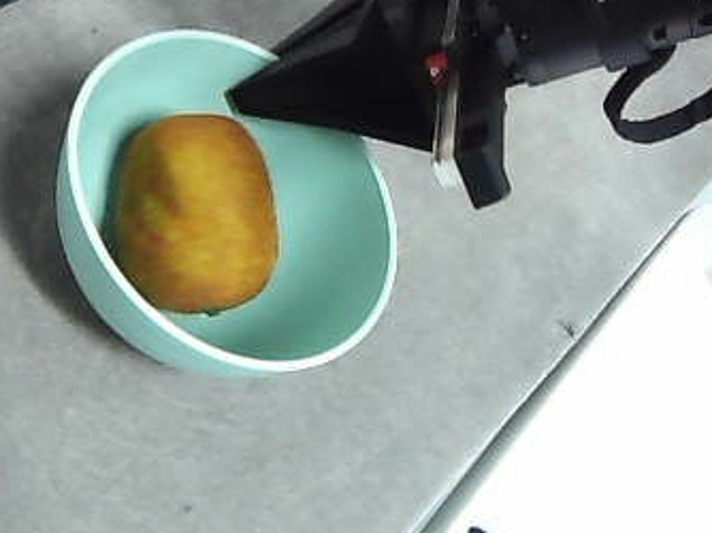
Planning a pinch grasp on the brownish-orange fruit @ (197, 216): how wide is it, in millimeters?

about 56 millimeters

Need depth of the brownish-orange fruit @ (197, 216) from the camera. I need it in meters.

about 0.315 meters

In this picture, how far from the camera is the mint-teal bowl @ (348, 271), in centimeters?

about 33.5 centimeters

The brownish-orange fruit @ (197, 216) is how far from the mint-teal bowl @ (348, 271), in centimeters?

about 5.8 centimeters

